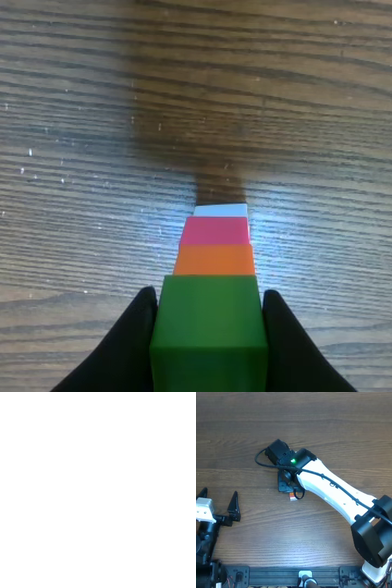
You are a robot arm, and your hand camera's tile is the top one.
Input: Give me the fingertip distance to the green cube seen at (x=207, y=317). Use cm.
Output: roughly 1.8cm
